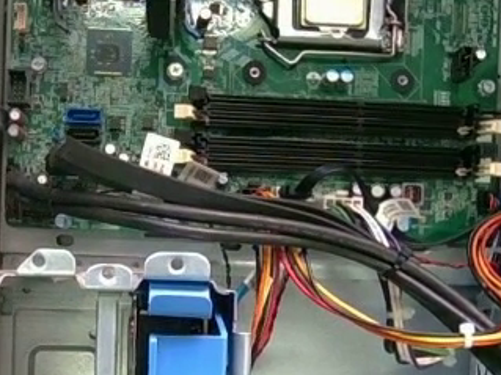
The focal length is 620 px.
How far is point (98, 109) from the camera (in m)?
0.297
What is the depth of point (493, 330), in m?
0.230
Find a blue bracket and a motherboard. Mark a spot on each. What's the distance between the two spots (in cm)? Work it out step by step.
Blue bracket: pixel (187, 364), depth: about 16.3 cm
Motherboard: pixel (226, 36), depth: about 30.4 cm
Difference in the image plane: about 14.1 cm
Depth difference = 30.4 - 16.3 = 14.1 cm
Distance = sqrt(difference in the image plane^2 + depth difference^2) = sqrt(14.1^2 + 14.1^2) = 19.9 cm
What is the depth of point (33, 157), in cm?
30.0
